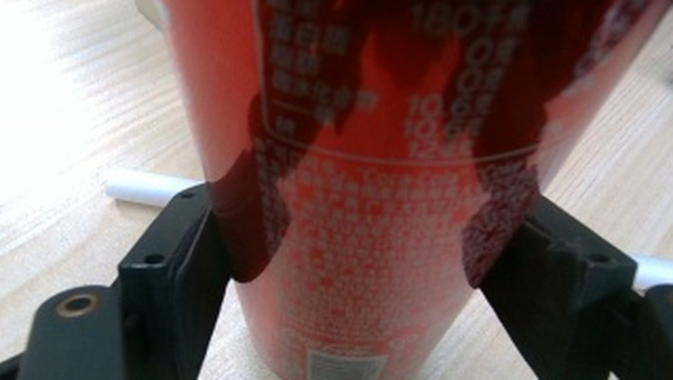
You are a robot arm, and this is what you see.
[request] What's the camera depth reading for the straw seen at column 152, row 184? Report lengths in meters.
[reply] 0.17
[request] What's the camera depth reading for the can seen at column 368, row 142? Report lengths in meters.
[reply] 0.05
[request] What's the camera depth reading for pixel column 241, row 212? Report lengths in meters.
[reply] 0.07
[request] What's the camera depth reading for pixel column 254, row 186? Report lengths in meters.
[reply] 0.06
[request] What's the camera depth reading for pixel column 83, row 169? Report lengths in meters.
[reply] 0.19
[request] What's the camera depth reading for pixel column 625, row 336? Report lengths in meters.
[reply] 0.07
